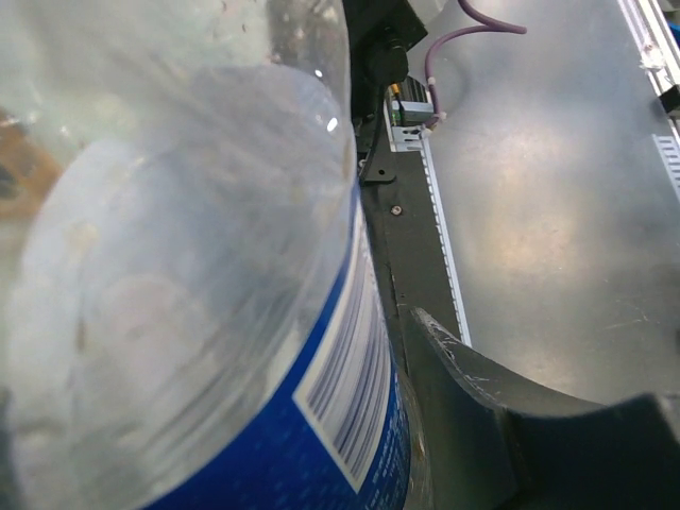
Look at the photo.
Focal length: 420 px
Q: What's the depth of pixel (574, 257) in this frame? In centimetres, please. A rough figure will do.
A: About 45 cm
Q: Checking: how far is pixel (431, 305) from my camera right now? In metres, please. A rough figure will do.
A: About 0.39 m
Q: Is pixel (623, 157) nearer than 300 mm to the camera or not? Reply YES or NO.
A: NO
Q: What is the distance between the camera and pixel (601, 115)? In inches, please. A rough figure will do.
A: About 21 in
